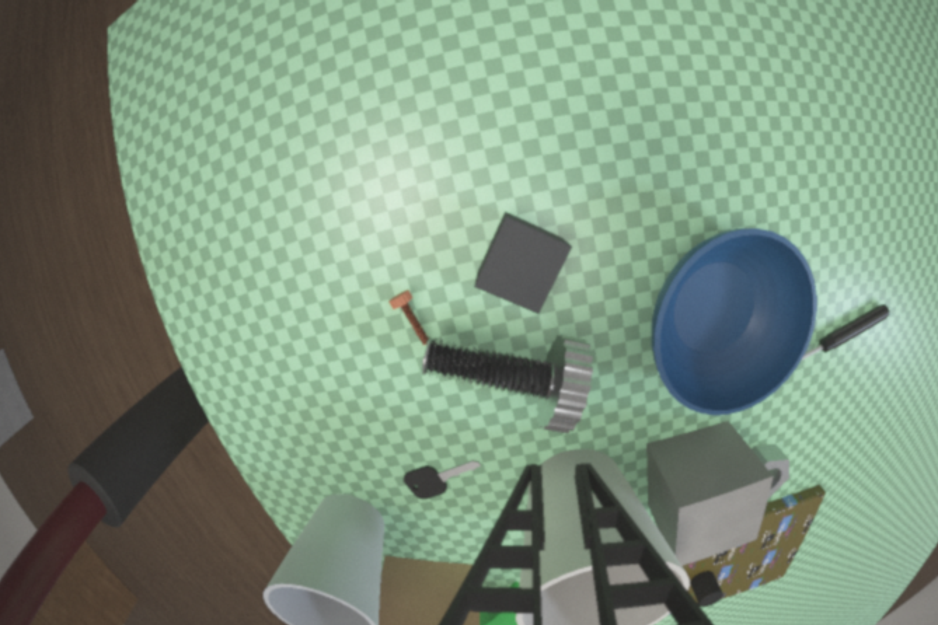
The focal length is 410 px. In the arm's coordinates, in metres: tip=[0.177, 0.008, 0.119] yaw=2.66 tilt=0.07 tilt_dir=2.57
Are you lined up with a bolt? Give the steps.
Bolt: pixel (525, 376)
Where the gripper would land: (530, 334)
Error right in the image ≈ -0.005 m
Error up in the image ≈ -0.009 m
Image right, in the arm's axes = (cos(yaw), sin(yaw)) = (cos(2.66), sin(2.66)) = (-0.886, 0.463)
Image up, in the arm's axes = (-sin(yaw), cos(yaw)) = (-0.463, -0.886)
Move = error right × image right + error up × image up = -0.005 × (-0.886, 0.463) + (-0.009) × (-0.463, -0.886) = (0.009, 0.006) m
Target = tip + move = (0.177, 0.008) + (0.009, 0.006) = (0.186, 0.014) m
Length of the move = √(0.009² + 0.006²) = 0.011 m
Lined up (within 0.02 m)? 0.011 < 0.02, so yes
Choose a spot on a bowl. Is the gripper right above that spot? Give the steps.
Bowl: pixel (733, 320)
Where the gripper would land: (530, 334)
Error right in the image ≈ 0.119 m
Error up in the image ≈ 0.007 m
Image right, in the arm's axes = (cos(yaw), sin(yaw)) = (cos(2.66), sin(2.66)) = (-0.886, 0.463)
Image up, in the arm's axes = (-sin(yaw), cos(yaw)) = (-0.463, -0.886)
Move = error right × image right + error up × image up = 0.119 × (-0.886, 0.463) + 0.007 × (-0.463, -0.886) = (-0.109, 0.049) m
Target = tip + move = (0.177, 0.008) + (-0.109, 0.049) = (0.068, 0.057) m
Length of the move = √((-0.109)² + 0.049²) = 0.120 m
Lined up (within 0.02 m)? 0.120 ≥ 0.02, so no
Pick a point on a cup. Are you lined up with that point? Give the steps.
Cup: pixel (571, 558)
Where the gripper would land: (530, 334)
Error right in the image ≈ 0.012 m
Error up in the image ≈ -0.070 m
Image right, in the arm's axes = (cos(yaw), sin(yaw)) = (cos(2.66), sin(2.66)) = (-0.886, 0.463)
Image up, in the arm's axes = (-sin(yaw), cos(yaw)) = (-0.463, -0.886)
Move = error right × image right + error up × image up = 0.012 × (-0.886, 0.463) + (-0.070) × (-0.463, -0.886) = (0.022, 0.068) m
Target = tip + move = (0.177, 0.008) + (0.022, 0.068) = (0.199, 0.076) m
Length of the move = √(0.022² + 0.068²) = 0.071 m
Lined up (within 0.02 m)? 0.071 ≥ 0.02, so no
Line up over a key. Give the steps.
Key: pixel (433, 478)
Where the gripper would land: (530, 334)
Error right in the image ≈ -0.061 m
Error up in the image ≈ -0.097 m
Image right, in the arm's axes = (cos(yaw), sin(yaw)) = (cos(2.66), sin(2.66)) = (-0.886, 0.463)
Image up, in the arm's axes = (-sin(yaw), cos(yaw)) = (-0.463, -0.886)
Move = error right × image right + error up × image up = -0.061 × (-0.886, 0.463) + (-0.097) × (-0.463, -0.886) = (0.099, 0.058) m
Target = tip + move = (0.177, 0.008) + (0.099, 0.058) = (0.276, 0.066) m
Length of the move = √(0.099² + 0.058²) = 0.115 m
Already lined up (within 0.02 m)? 0.115 ≥ 0.02, so no
